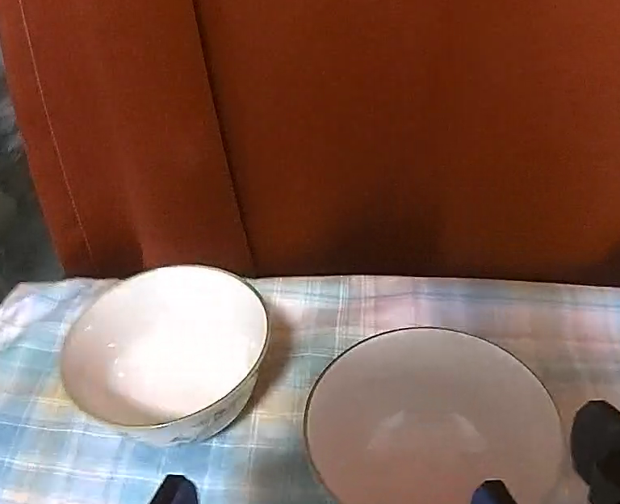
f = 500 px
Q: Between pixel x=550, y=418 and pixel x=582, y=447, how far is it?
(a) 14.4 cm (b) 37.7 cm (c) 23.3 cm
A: (a) 14.4 cm
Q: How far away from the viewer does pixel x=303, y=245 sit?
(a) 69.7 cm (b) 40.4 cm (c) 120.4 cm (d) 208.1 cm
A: (b) 40.4 cm
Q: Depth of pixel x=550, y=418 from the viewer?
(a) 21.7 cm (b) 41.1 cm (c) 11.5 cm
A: (a) 21.7 cm
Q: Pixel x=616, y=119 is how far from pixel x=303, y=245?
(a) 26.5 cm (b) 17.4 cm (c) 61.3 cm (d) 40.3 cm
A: (a) 26.5 cm
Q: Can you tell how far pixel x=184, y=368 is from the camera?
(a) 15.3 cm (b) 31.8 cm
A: (b) 31.8 cm
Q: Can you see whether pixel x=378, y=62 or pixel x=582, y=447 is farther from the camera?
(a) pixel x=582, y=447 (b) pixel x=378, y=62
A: (b) pixel x=378, y=62
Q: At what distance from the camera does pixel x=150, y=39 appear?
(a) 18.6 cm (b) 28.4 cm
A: (b) 28.4 cm
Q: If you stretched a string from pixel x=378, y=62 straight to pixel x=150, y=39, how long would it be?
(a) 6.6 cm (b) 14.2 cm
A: (b) 14.2 cm
